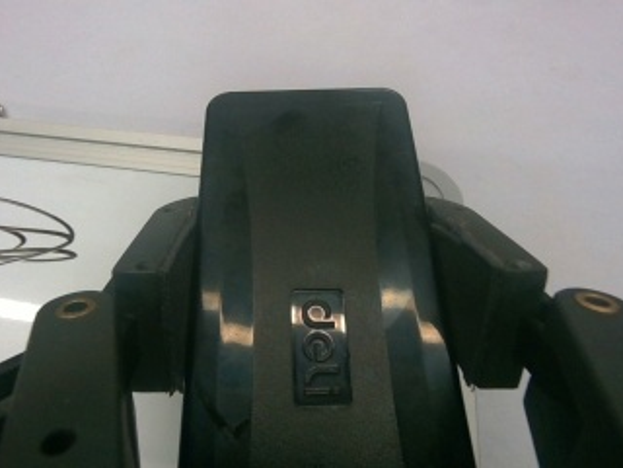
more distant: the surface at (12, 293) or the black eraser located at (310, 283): the surface at (12, 293)
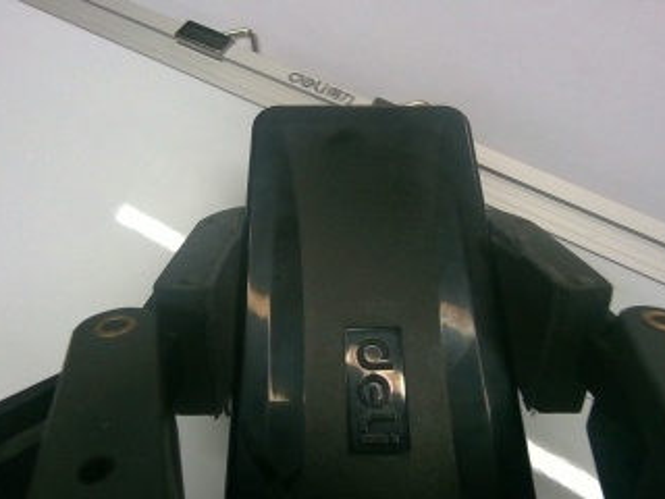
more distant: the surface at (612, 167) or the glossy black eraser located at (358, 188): the surface at (612, 167)
